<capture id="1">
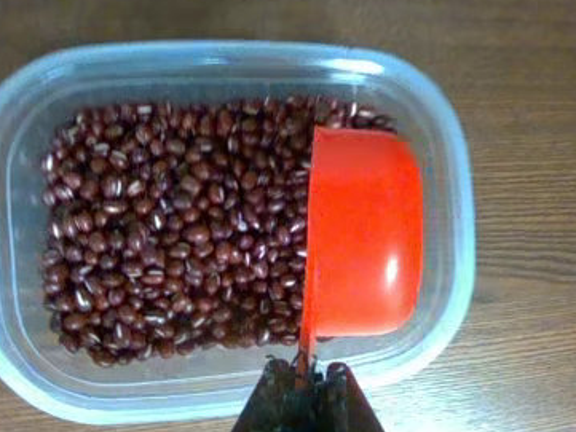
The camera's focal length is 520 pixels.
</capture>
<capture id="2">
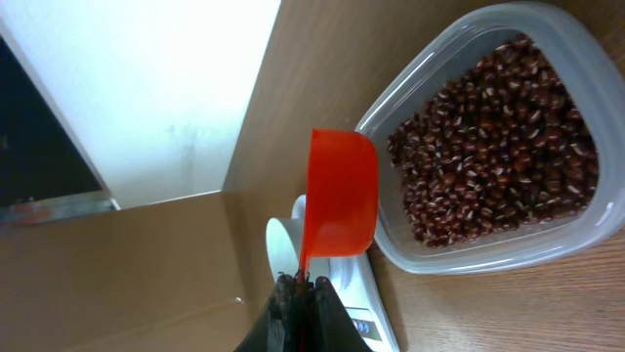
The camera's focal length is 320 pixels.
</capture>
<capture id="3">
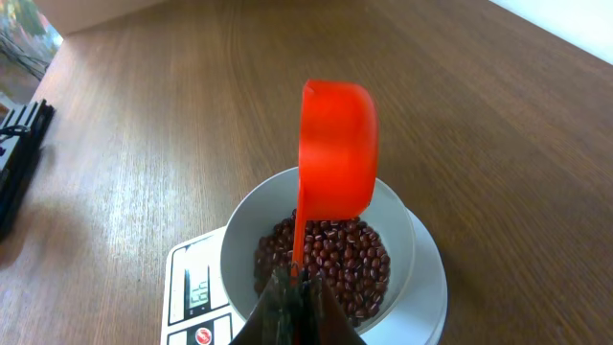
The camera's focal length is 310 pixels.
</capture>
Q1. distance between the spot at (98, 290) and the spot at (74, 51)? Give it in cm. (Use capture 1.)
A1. 8 cm

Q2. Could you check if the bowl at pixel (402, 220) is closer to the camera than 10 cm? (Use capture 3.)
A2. no

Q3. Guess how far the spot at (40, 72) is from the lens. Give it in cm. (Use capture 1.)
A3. 15 cm

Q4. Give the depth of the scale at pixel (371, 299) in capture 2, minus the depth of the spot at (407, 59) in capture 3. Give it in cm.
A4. -7 cm

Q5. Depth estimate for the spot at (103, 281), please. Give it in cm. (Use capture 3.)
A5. 30 cm

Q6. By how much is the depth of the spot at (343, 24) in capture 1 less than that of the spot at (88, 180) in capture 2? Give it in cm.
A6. 87 cm

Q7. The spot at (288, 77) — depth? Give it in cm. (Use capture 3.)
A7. 46 cm

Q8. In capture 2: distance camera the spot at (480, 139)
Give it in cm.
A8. 18 cm

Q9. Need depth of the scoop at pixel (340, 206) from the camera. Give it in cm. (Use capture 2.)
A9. 10 cm

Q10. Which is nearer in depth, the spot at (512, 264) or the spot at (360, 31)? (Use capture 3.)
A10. the spot at (512, 264)

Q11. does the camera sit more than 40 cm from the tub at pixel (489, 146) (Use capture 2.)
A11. no

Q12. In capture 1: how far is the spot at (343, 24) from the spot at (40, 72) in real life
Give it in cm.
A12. 15 cm

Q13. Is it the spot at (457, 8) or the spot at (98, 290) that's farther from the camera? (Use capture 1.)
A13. the spot at (457, 8)

